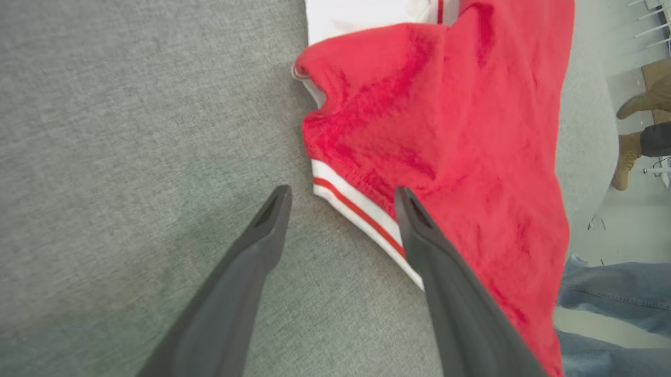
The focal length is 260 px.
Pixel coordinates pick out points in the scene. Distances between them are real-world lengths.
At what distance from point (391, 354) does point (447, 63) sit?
0.173 metres

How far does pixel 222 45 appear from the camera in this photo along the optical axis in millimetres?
124

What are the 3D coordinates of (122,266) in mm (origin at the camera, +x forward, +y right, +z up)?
(97, -83, -34)

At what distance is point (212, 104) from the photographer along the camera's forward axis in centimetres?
11.8

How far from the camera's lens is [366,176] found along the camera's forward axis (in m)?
0.129

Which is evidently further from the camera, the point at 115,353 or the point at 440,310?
the point at 115,353

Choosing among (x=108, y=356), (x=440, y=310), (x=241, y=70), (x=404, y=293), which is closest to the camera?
(x=440, y=310)

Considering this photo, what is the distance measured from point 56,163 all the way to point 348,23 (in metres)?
0.142

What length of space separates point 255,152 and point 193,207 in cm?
3.7

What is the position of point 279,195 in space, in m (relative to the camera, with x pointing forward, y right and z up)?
(0.097, -0.021, -0.006)

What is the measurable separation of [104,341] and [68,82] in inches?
4.00

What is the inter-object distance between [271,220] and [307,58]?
69mm

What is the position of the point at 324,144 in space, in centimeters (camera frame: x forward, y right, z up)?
(12.2, -0.5, 1.7)

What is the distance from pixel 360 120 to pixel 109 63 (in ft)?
0.362

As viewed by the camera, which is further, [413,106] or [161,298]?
[413,106]

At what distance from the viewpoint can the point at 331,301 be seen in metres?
0.136

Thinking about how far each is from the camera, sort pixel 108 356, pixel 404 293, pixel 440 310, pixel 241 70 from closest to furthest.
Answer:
1. pixel 440 310
2. pixel 108 356
3. pixel 241 70
4. pixel 404 293

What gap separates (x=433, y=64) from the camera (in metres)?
0.126

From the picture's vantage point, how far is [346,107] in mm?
123

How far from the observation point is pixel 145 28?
11.0cm

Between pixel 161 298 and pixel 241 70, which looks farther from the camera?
pixel 241 70

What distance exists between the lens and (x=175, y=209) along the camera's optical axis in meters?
0.107

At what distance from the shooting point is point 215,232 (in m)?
0.113
